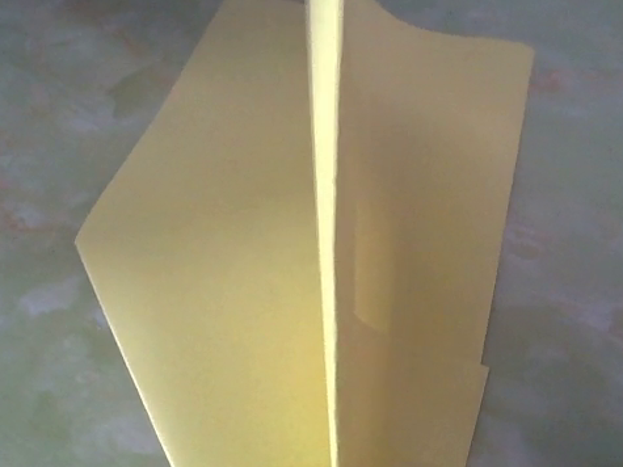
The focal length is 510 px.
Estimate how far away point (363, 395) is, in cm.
10.9
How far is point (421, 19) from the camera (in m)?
0.161
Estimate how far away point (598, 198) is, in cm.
13.4
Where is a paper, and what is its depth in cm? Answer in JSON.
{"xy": [282, 377], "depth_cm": 11.1}
